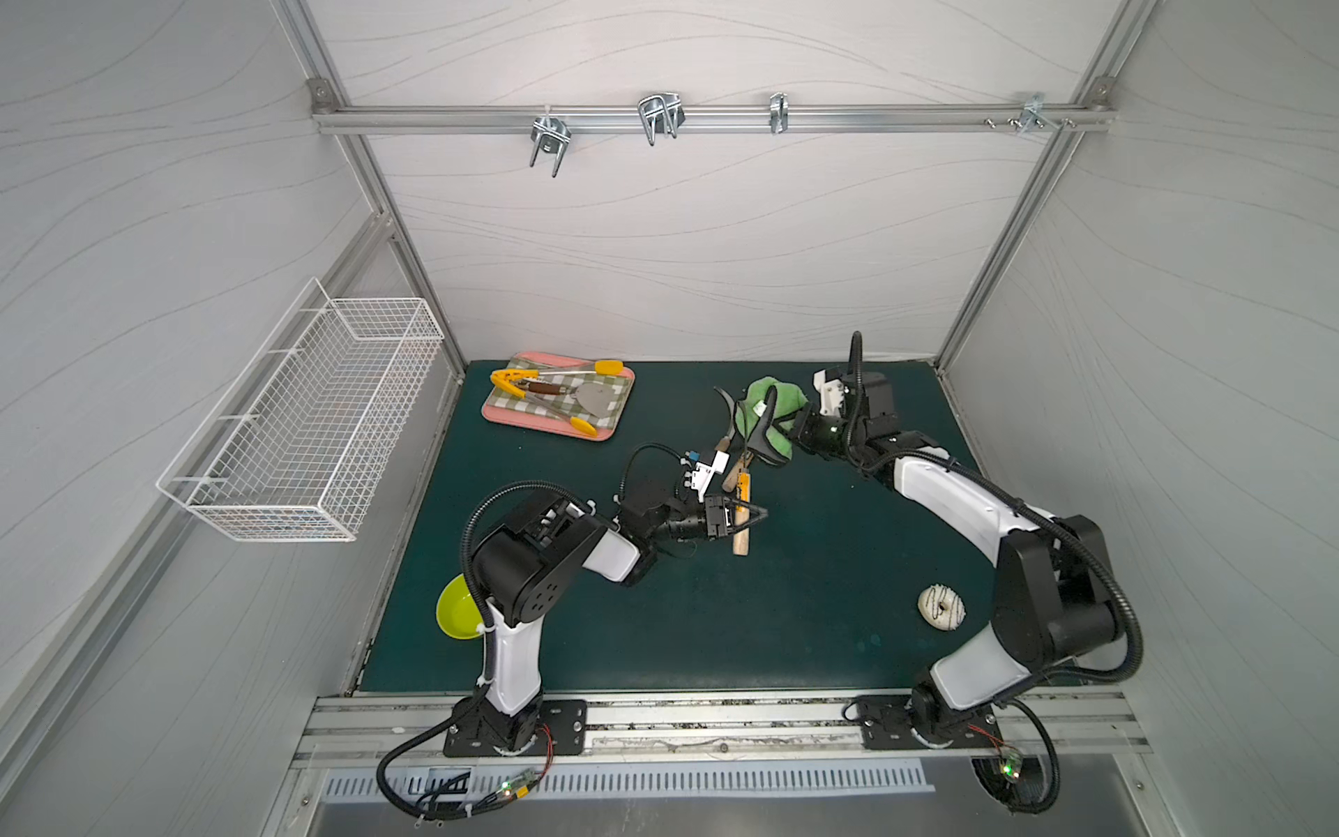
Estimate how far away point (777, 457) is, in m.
0.864
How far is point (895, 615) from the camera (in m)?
0.859
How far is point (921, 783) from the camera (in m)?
0.712
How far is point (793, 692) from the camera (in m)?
0.786
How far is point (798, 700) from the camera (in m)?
0.785
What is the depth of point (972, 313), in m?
1.140
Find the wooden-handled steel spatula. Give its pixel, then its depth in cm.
(593, 398), 115.0 cm
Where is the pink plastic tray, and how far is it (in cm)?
(565, 424), 110.7 cm
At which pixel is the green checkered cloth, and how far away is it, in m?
(561, 392), 1.150 m
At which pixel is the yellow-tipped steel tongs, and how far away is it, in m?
(508, 379), 1.162 m
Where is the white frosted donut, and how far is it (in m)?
(939, 605), 0.846 m
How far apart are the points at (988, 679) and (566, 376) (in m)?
0.955
